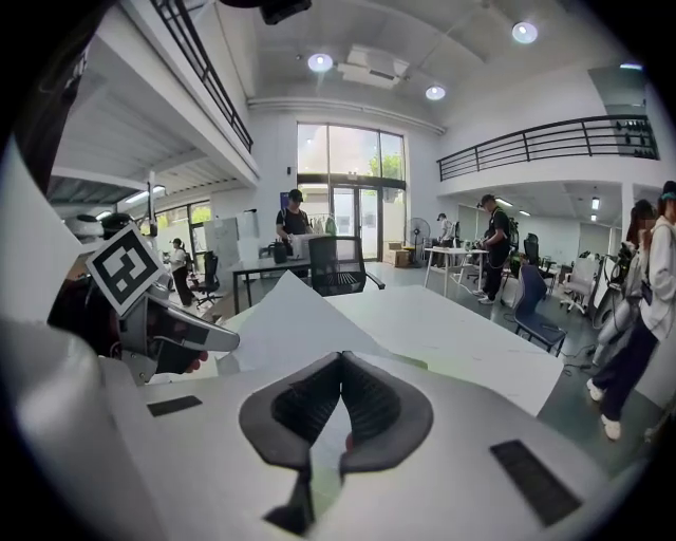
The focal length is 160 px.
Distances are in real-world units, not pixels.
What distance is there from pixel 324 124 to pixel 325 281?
5618 millimetres

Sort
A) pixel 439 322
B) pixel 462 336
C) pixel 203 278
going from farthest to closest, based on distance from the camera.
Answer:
pixel 203 278
pixel 439 322
pixel 462 336

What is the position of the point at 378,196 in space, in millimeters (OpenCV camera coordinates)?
(1338, -2656, 5227)

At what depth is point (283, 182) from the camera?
163.58 inches

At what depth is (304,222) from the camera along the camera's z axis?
7.604ft

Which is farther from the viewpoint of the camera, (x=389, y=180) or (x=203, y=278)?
(x=389, y=180)

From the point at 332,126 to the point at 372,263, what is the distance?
16.168 ft

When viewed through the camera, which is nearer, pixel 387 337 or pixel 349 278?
pixel 387 337

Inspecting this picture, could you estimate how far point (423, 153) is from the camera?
488.6 cm

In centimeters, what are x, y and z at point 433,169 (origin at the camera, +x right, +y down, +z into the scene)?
(362.7, -398.5, 510.3)

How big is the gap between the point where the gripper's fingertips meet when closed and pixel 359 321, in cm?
43.5

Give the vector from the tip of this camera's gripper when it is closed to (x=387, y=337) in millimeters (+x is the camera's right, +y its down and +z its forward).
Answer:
(142, 139, 330)

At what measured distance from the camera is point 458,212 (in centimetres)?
572.6

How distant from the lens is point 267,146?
12.418ft

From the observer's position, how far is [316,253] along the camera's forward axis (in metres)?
1.45

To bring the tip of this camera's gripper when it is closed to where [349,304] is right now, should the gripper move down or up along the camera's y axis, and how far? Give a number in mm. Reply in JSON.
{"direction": "down", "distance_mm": 80}

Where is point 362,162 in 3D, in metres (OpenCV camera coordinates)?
(0.755, -3.711, 4.779)

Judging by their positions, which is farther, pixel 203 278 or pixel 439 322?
pixel 203 278

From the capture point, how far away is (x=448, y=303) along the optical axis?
606 mm

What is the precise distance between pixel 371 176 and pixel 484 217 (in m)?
6.04

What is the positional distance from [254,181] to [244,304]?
3267 millimetres

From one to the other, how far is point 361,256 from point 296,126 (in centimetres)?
516.4

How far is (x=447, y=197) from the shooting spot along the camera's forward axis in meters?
5.46

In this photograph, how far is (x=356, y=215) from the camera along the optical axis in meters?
5.20

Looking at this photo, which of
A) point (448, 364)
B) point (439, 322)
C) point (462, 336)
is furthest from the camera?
point (439, 322)

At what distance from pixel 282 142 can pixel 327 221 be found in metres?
2.84

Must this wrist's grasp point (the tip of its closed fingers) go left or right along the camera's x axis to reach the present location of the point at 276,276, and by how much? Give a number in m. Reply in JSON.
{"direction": "left", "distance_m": 1.843}
